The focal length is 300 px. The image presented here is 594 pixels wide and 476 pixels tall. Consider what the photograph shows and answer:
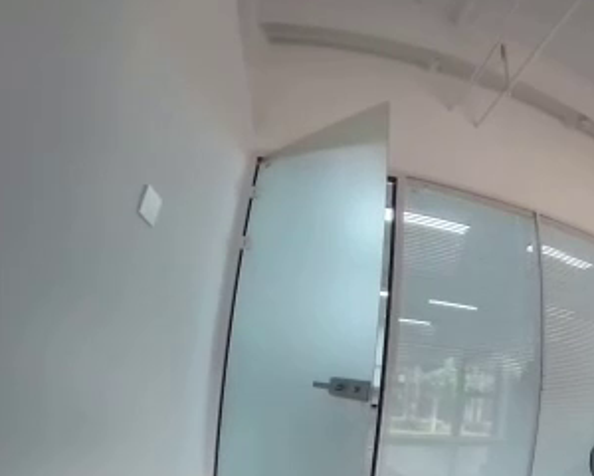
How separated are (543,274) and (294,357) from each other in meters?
1.926

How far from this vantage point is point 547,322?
1650mm

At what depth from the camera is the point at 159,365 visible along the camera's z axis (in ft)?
2.997

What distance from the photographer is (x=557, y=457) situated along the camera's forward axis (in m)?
1.240

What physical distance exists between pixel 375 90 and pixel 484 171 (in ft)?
3.367

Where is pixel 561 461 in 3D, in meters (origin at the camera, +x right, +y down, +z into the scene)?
(1.895, 1.397, 1.224)

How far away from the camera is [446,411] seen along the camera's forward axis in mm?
1414

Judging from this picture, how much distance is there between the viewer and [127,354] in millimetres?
731

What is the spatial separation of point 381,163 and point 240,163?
847mm

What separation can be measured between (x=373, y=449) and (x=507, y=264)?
1.547 metres

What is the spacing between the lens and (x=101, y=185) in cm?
64.4

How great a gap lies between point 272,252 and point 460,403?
1.427 meters

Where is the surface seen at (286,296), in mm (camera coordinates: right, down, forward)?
(-54, 274, 1414)

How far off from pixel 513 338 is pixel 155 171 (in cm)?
213.4

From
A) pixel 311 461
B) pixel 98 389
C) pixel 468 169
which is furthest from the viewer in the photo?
pixel 468 169

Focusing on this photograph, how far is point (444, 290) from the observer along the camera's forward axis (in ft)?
5.659

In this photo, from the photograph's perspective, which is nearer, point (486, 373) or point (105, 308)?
point (105, 308)

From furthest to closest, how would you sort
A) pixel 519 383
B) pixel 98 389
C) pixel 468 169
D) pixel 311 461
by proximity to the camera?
pixel 468 169, pixel 519 383, pixel 311 461, pixel 98 389

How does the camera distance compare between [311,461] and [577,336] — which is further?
[577,336]

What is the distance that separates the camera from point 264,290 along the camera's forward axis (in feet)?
5.057

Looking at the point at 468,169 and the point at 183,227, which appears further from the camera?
the point at 468,169

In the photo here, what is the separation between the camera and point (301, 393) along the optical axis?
3.711ft

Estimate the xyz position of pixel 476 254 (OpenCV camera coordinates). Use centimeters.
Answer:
(119.1, 5.3, 183.9)
